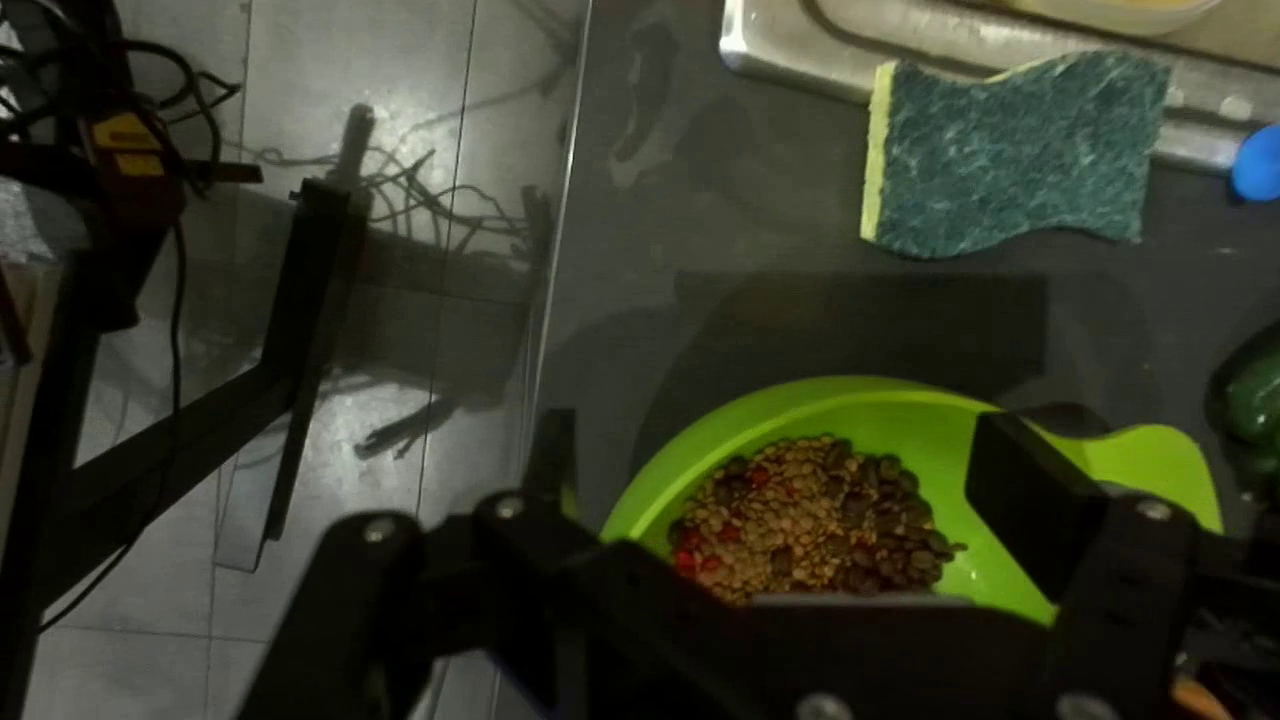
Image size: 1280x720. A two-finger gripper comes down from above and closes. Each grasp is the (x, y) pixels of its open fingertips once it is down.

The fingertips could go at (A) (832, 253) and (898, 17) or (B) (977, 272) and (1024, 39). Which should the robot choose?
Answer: B

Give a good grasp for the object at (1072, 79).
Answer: [[994, 270], [1001, 38]]

